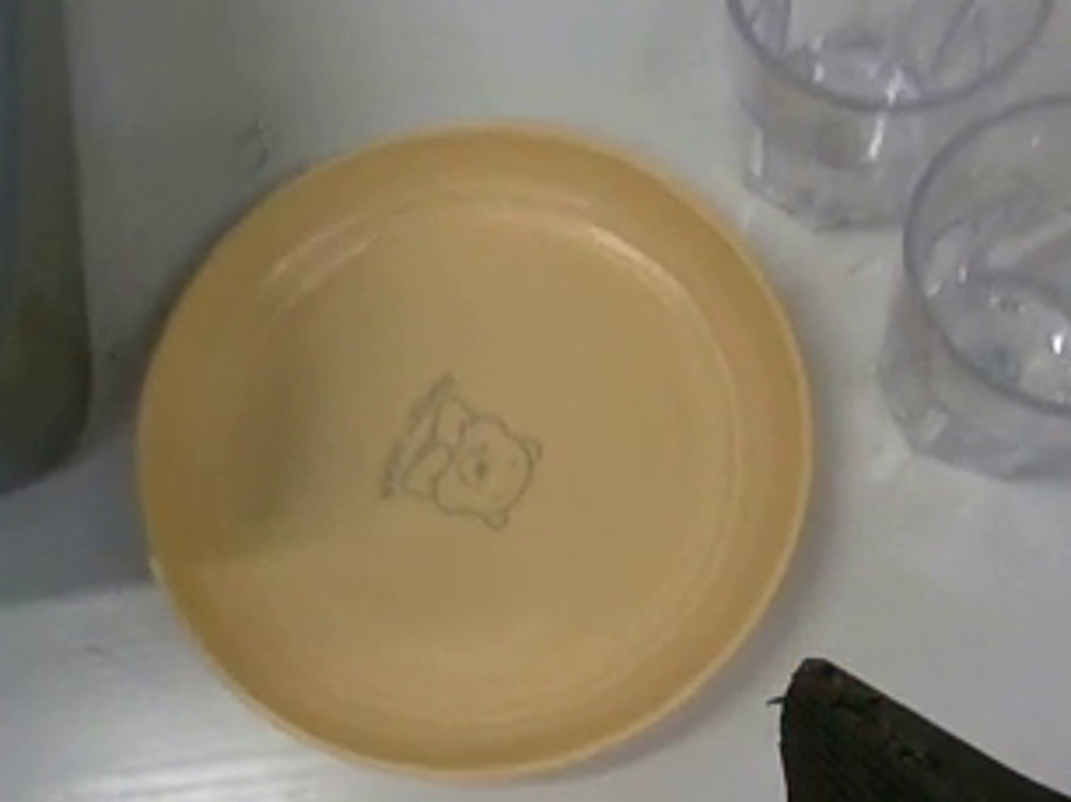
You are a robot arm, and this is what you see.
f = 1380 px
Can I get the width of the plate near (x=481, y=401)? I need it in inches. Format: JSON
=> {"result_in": 7.8}
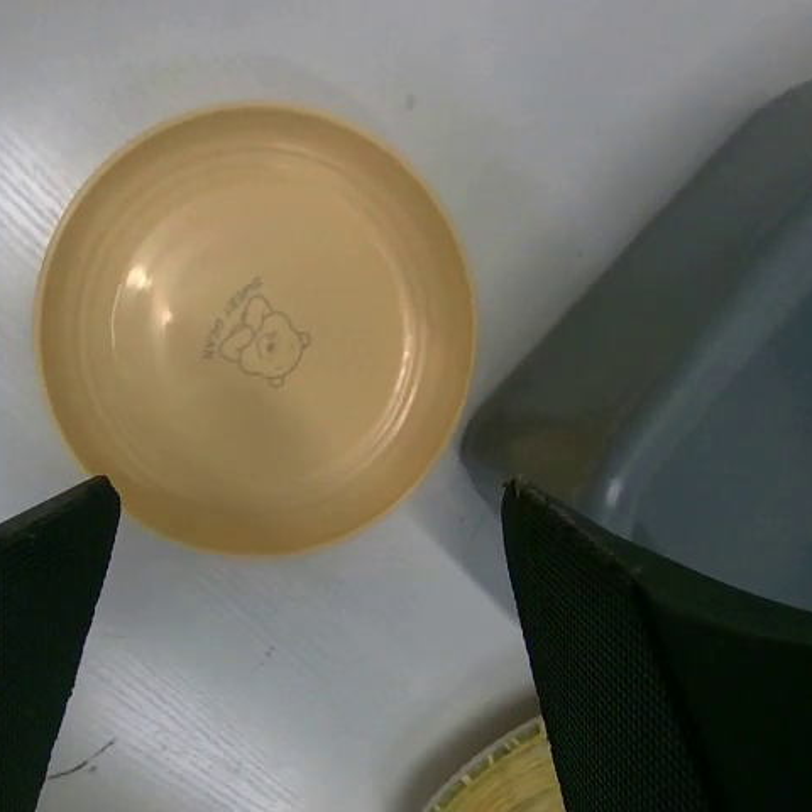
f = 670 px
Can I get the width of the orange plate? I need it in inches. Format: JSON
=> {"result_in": 7.7}
